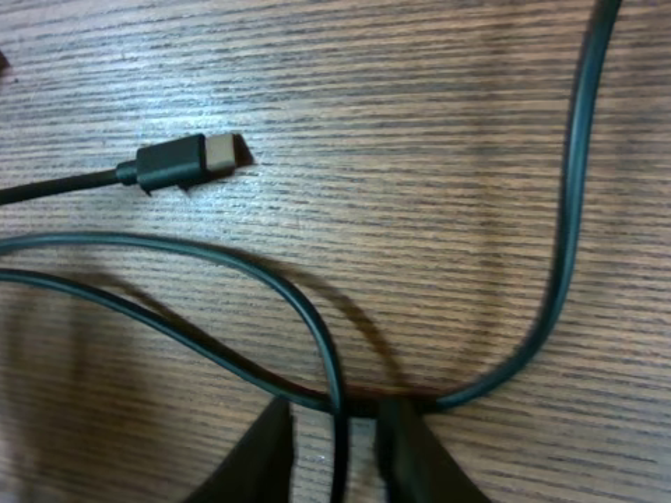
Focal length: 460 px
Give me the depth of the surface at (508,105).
0.085 metres
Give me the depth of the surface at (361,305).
0.100 metres
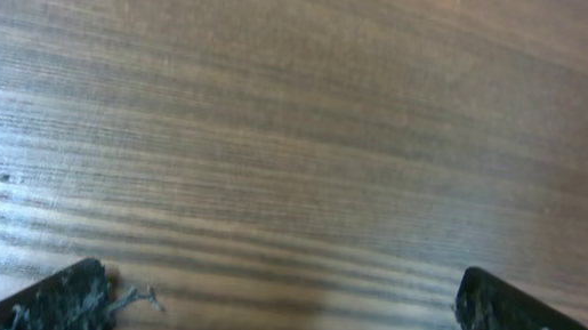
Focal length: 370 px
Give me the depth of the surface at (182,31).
0.133 metres
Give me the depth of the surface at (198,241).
0.112 metres
